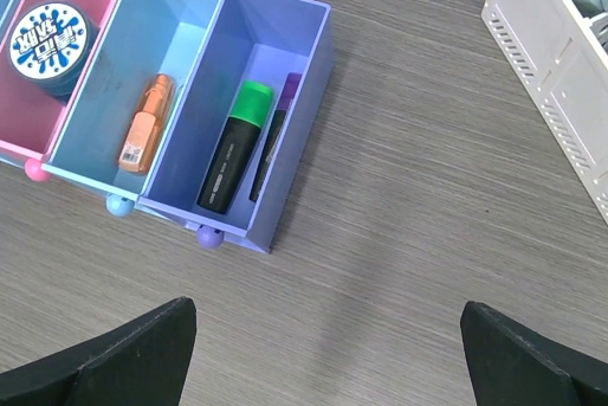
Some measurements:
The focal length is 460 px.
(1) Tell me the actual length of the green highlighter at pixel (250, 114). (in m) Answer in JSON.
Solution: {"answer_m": 0.104}
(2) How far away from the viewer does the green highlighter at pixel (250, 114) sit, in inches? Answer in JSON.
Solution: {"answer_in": 13.9}
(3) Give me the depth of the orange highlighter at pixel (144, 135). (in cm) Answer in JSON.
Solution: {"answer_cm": 36.1}
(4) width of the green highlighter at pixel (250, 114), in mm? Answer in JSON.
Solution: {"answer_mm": 27}
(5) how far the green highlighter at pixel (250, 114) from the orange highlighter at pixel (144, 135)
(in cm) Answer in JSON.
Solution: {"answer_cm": 8.6}
